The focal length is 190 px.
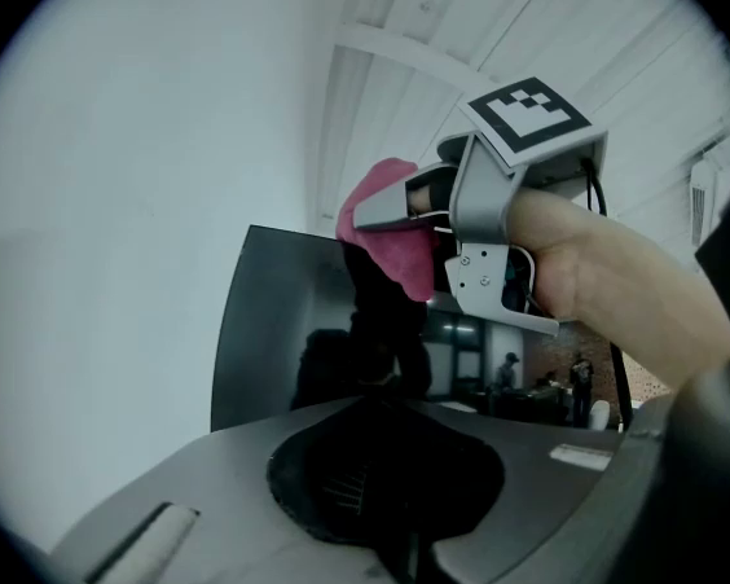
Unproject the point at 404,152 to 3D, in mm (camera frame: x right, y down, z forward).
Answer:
(283, -1011, 1226)

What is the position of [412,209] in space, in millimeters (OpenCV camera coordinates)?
(33, -59, 131)

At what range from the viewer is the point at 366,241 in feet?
0.562

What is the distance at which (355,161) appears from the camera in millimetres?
1359

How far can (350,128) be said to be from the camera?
1.091 metres

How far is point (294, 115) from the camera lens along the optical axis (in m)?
0.536

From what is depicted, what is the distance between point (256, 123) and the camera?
1.156 feet

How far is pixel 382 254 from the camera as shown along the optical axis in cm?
16.8

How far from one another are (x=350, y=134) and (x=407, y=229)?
1429 mm

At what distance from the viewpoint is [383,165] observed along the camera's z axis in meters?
0.161

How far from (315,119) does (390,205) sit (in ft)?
3.400

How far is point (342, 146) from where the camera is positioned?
123.8 cm

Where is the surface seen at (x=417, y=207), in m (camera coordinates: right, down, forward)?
(0.037, -0.059, 0.129)

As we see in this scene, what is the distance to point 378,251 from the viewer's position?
16.9 cm
